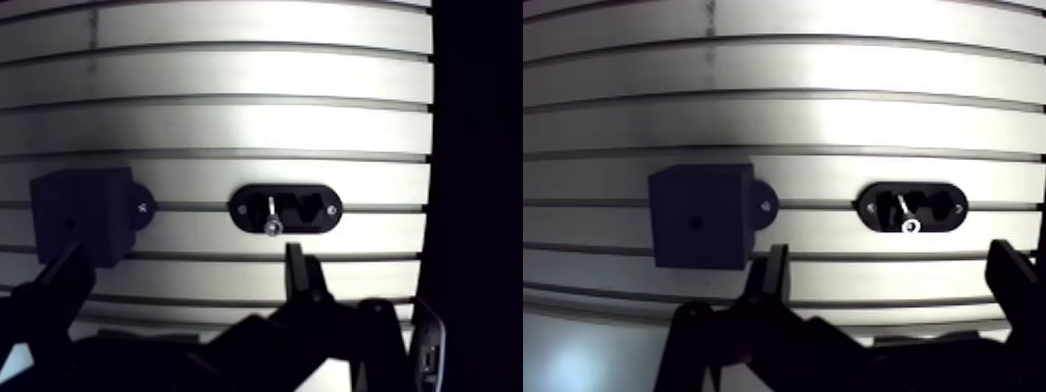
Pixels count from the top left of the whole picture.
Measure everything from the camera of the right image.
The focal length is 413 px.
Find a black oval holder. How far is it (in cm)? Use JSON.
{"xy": [914, 207], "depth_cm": 34.2}
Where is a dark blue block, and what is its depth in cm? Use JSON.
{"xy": [700, 214], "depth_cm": 30.3}
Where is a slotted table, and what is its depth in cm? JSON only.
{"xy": [923, 117], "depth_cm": 35.7}
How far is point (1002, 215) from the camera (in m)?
0.378
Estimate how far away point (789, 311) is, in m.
0.120
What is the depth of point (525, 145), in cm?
35.5
